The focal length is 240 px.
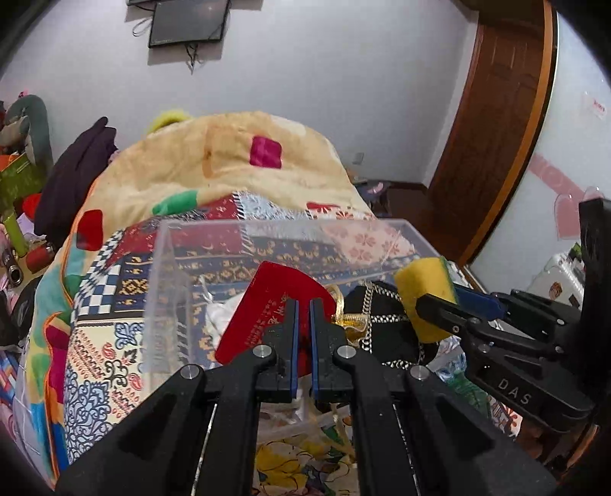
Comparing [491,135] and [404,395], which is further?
[491,135]

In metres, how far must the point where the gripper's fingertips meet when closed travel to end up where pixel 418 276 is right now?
0.09

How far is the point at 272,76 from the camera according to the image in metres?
1.07

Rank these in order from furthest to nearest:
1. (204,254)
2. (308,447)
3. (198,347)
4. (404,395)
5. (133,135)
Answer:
(133,135)
(204,254)
(198,347)
(308,447)
(404,395)

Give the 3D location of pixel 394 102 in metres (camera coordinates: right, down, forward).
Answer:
(0.651, -1.059, 1.404)

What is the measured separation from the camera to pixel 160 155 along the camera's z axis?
18.22 inches

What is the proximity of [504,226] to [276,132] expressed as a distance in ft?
3.82

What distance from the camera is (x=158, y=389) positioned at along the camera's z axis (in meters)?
0.05

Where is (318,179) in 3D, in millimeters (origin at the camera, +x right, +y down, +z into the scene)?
(33, -173, 593)

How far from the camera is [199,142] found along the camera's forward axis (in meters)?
0.48

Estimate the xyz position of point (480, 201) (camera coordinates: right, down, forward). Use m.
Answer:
(1.392, -0.359, 1.467)

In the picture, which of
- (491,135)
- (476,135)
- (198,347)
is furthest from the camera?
(476,135)

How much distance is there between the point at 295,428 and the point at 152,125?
4.718 ft

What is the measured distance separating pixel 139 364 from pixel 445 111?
2383 millimetres

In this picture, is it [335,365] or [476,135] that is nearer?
[335,365]

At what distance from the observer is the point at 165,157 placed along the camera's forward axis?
464 millimetres

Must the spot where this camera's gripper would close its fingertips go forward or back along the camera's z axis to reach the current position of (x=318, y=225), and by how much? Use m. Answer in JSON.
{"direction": "forward", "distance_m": 0.090}

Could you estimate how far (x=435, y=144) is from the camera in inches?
71.21

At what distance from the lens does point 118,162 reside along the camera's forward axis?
444 mm

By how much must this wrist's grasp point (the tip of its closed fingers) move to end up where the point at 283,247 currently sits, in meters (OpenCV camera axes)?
(-0.021, -0.033, 0.092)

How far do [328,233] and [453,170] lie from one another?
2.06 meters

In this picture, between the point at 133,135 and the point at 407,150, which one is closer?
the point at 133,135

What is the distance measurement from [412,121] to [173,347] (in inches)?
79.84

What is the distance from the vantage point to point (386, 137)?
1614mm

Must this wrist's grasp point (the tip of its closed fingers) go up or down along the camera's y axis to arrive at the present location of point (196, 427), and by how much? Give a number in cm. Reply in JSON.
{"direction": "down", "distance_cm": 1.9}

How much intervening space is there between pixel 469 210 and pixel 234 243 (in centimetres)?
201.4

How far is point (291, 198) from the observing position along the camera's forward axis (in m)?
0.48
